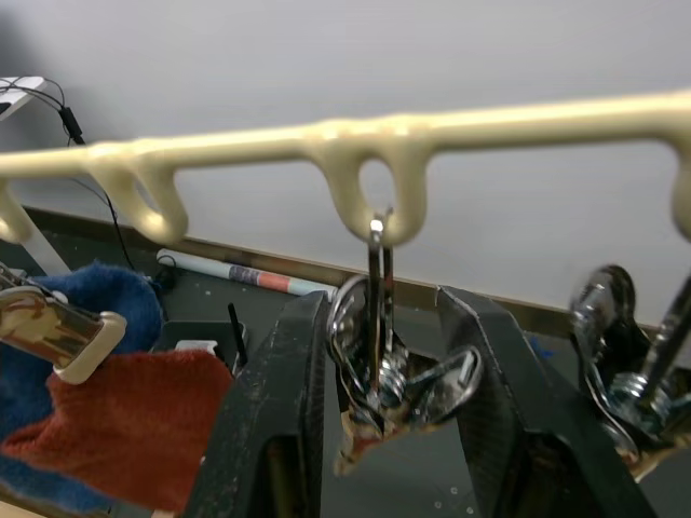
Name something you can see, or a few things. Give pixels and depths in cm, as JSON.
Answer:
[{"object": "metal clip", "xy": [380, 373], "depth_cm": 9.0}]

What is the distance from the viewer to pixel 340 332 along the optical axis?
9.2 centimetres

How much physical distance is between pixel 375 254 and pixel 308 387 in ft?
0.121

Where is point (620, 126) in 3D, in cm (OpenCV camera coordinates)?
(4.2, -2.0, 6.3)

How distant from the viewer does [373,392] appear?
0.088 metres

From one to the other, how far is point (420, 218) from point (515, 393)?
1.45 inches

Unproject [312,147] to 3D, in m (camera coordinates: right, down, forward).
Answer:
(-0.006, -0.020, 0.076)

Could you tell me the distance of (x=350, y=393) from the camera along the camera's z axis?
9.1 centimetres

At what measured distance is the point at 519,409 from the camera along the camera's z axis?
2.43 inches

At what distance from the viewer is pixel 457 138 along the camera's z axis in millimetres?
68

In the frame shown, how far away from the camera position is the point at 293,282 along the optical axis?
109.1 centimetres

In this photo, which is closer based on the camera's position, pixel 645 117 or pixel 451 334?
pixel 645 117

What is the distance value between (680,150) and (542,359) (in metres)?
0.040

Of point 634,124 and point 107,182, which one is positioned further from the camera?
point 107,182

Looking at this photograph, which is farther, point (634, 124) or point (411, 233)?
point (411, 233)

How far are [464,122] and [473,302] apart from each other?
3.6 cm

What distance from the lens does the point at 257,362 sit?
72 millimetres

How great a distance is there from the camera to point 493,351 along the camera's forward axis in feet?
0.233
